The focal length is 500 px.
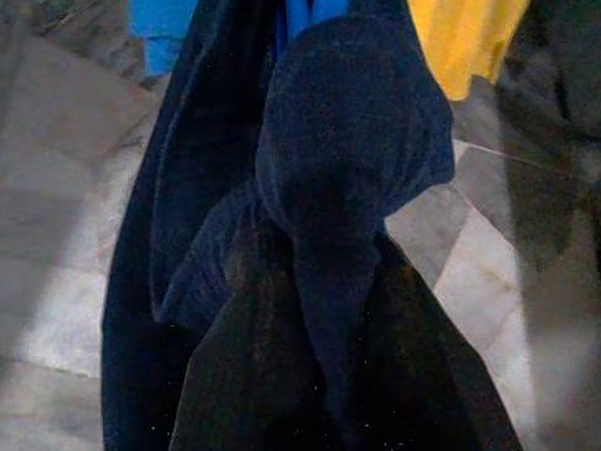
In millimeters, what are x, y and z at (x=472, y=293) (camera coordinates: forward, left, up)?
(851, -289, -116)

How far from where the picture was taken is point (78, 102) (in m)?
0.956

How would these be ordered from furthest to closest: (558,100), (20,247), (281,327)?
(558,100), (20,247), (281,327)

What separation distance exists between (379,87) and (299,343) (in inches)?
1.58

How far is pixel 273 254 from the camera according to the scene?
0.069m

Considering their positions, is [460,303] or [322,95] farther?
[460,303]

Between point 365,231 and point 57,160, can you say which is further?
point 57,160

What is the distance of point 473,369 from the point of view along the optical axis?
0.201 ft

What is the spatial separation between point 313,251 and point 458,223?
2.928ft

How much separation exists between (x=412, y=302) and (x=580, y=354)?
910 mm

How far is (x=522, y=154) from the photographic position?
1010 millimetres

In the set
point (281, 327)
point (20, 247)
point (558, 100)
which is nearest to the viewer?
point (281, 327)

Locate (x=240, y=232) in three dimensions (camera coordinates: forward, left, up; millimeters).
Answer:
(79, 10, -1)

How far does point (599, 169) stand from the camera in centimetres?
100.3

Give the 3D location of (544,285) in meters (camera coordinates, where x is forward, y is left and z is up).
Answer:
(0.877, -0.421, -0.104)

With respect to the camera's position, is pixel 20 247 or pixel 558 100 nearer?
pixel 20 247

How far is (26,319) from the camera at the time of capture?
738mm

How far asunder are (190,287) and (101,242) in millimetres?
773

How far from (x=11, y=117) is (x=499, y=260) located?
0.936 metres

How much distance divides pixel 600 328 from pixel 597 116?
1.281ft

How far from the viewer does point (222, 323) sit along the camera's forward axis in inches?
2.48

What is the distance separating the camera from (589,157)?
1032 millimetres

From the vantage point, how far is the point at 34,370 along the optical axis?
0.698 m
